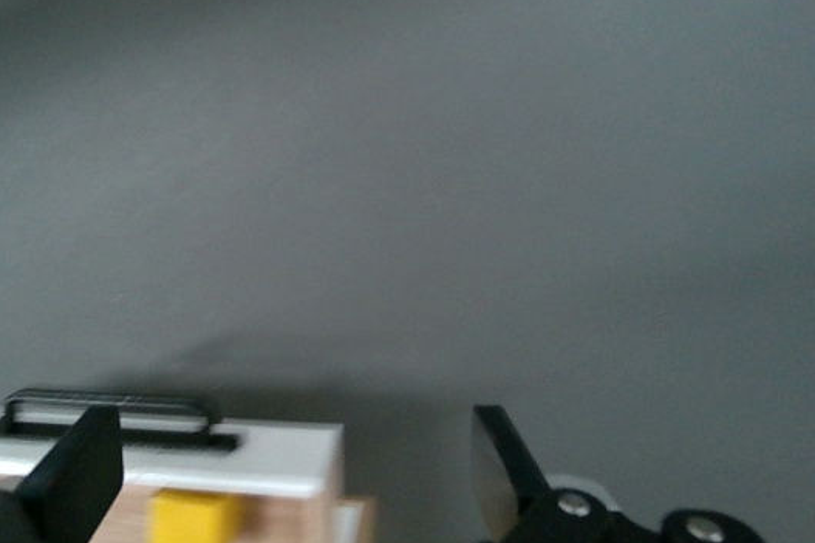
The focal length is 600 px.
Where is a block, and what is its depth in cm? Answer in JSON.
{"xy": [194, 528], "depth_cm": 42.3}
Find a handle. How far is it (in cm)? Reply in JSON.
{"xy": [169, 438], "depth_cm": 43.5}
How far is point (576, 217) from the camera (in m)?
0.503
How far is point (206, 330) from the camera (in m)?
0.564
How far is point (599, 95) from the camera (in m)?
0.489
